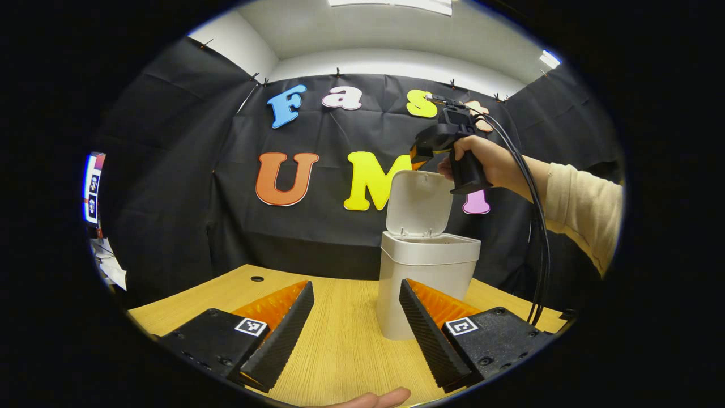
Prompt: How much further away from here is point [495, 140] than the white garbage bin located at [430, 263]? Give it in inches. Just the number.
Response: 20.0

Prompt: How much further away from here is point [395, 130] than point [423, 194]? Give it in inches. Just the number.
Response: 14.2

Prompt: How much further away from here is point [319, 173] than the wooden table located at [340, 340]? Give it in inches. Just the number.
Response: 19.6

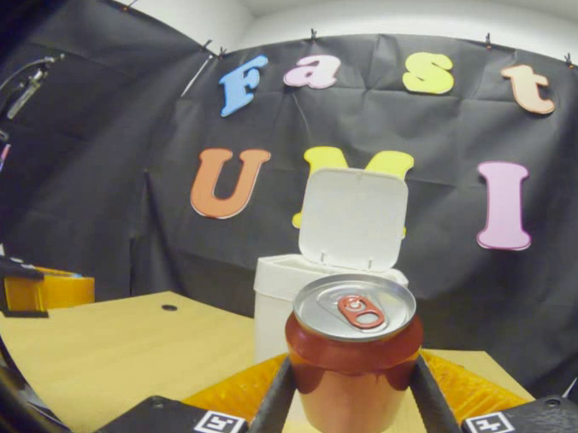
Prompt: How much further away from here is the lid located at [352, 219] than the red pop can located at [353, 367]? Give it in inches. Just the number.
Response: 15.5

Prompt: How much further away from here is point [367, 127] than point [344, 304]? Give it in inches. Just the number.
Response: 28.7

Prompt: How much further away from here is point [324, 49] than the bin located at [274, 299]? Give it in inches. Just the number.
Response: 26.9

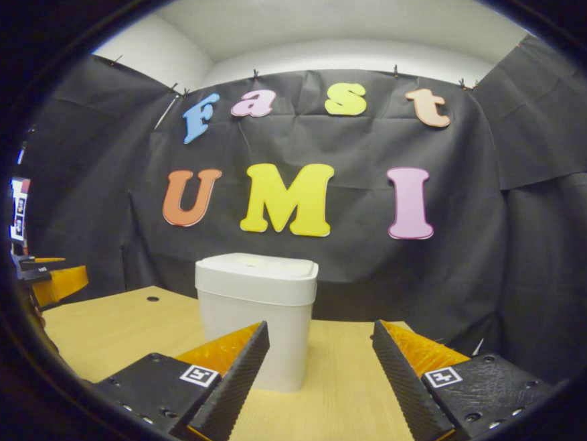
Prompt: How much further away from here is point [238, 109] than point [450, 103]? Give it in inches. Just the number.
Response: 11.9

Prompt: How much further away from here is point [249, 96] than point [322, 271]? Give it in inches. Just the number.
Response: 9.3

